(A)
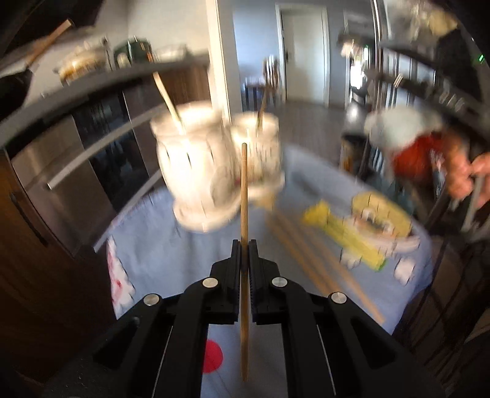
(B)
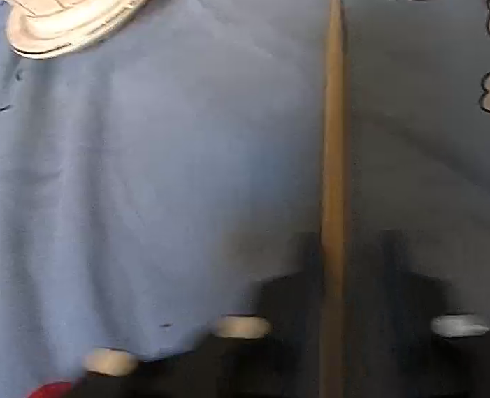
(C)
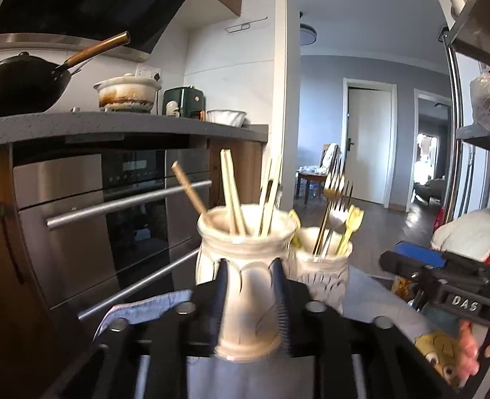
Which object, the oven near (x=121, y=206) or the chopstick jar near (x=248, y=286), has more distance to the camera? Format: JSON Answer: {"value": "oven"}
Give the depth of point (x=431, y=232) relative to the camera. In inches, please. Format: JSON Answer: {"value_in": 80.7}
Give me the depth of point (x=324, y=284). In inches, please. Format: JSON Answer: {"value_in": 7.9}
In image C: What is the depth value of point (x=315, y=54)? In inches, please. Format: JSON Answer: {"value_in": 123.7}
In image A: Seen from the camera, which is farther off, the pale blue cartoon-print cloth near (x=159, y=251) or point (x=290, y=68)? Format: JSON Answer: {"value": "point (x=290, y=68)"}
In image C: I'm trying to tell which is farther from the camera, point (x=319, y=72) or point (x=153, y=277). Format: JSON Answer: {"value": "point (x=319, y=72)"}
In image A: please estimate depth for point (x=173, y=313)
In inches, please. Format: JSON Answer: {"value_in": 2.5}
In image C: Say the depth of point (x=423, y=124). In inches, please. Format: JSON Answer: {"value_in": 110.1}
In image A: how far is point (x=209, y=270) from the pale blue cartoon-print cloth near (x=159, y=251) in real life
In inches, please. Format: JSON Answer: {"value_in": 2.9}
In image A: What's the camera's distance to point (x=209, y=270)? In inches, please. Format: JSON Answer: {"value_in": 8.2}
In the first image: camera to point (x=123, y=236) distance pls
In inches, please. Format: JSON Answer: {"value_in": 9.4}
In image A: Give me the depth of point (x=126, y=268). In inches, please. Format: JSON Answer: {"value_in": 7.9}
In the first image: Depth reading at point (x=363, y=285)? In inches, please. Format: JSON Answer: {"value_in": 6.6}
